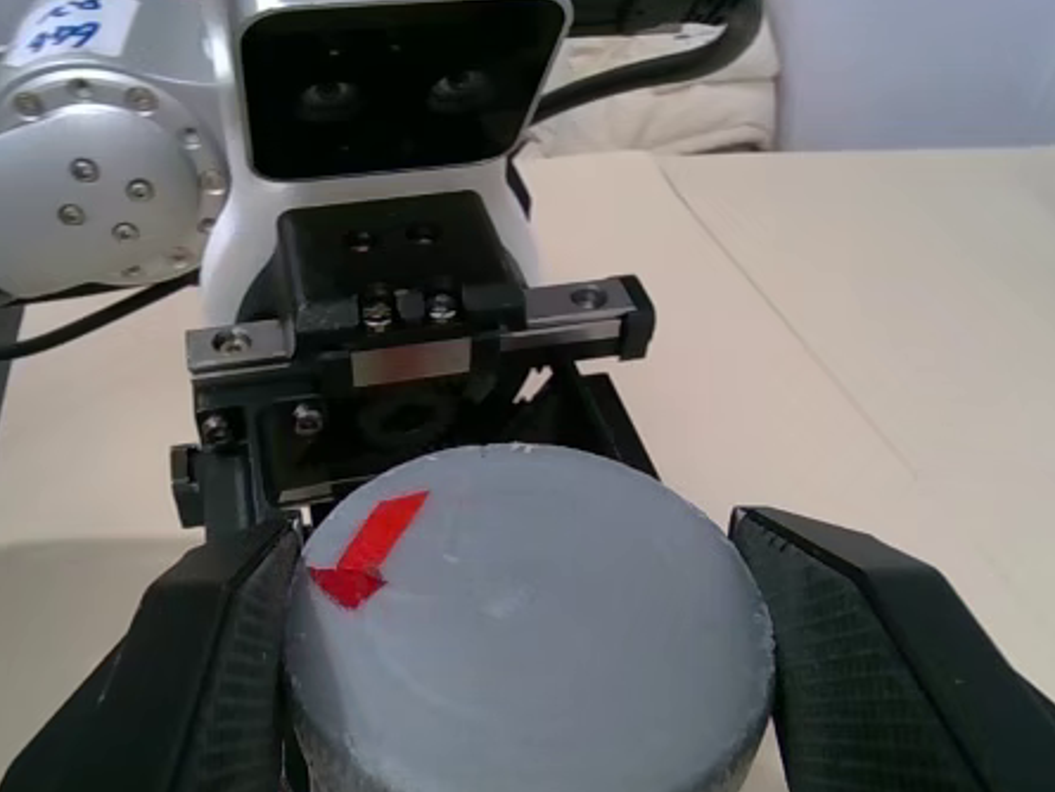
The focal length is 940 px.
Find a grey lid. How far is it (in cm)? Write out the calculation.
Location: (522, 627)
Edges: (288, 665), (771, 665)
Size in the image = 771 - 288 = 483 px
True size ~ 4.6 cm
Depth = focal length * true size / size in the image = 940 * 4.6 / 483 = 9.0 cm
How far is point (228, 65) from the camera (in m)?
0.119
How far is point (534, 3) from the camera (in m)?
0.117
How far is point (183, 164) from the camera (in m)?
0.202
